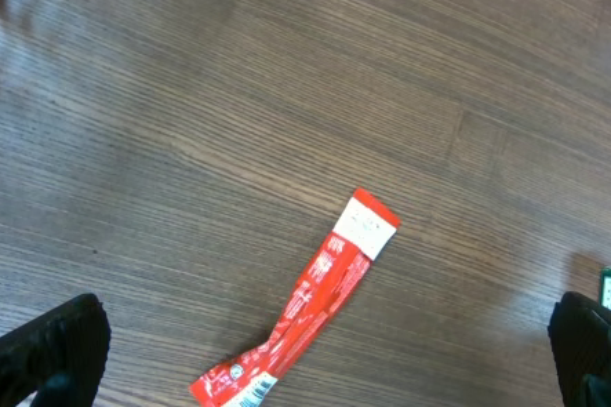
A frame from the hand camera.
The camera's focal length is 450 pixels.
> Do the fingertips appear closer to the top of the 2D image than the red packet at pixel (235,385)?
Yes.
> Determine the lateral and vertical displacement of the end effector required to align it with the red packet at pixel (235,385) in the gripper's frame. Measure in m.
0.051 meters to the left, 0.141 meters down.
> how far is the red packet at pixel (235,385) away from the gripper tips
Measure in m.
Around 0.174 meters.
